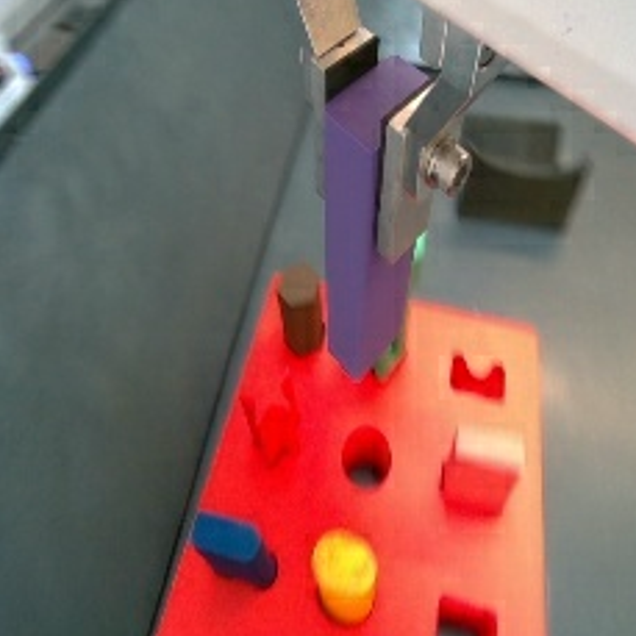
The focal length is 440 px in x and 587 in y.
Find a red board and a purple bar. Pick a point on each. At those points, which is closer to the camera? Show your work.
Red board: at (487, 573), depth ≈ 27.6 cm
Purple bar: at (365, 293), depth ≈ 15.4 cm
Compare the depths: 15.4 < 27.6
Closer: purple bar
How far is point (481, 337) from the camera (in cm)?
36.0
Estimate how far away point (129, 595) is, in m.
0.301
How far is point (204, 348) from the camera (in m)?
0.392
